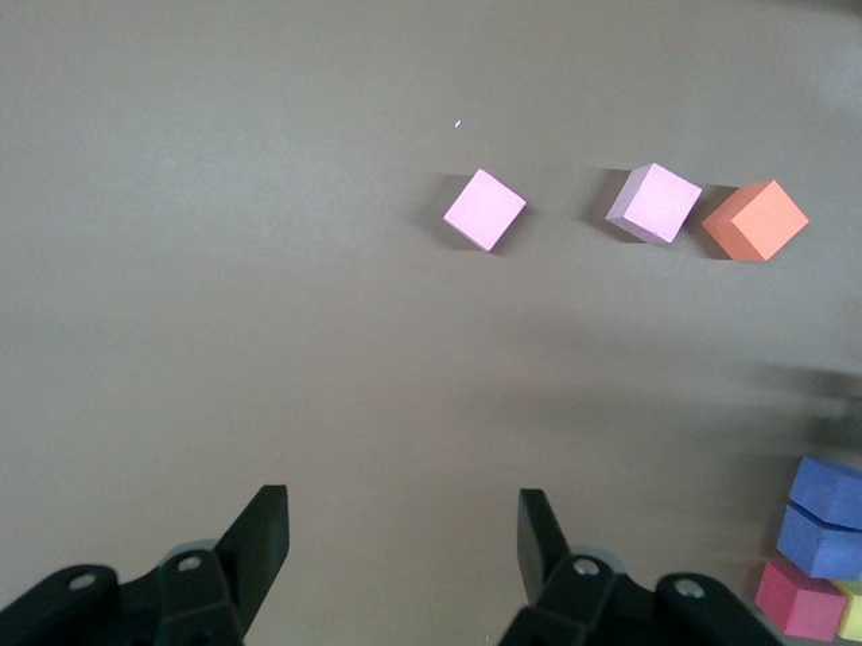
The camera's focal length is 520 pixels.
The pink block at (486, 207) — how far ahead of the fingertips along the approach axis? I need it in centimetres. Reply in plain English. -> The forward offset of the pink block at (486, 207) from the gripper's fingertips along the gripper's pointing direction is 39.1 centimetres.
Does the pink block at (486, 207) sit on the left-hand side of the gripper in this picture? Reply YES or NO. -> NO.
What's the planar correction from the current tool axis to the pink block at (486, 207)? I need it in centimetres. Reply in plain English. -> The alignment correction needed for the pink block at (486, 207) in gripper coordinates is 6.3 centimetres to the right and 15.4 centimetres up.
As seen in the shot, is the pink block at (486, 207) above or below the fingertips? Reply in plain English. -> In the shot, the pink block at (486, 207) is above the fingertips.
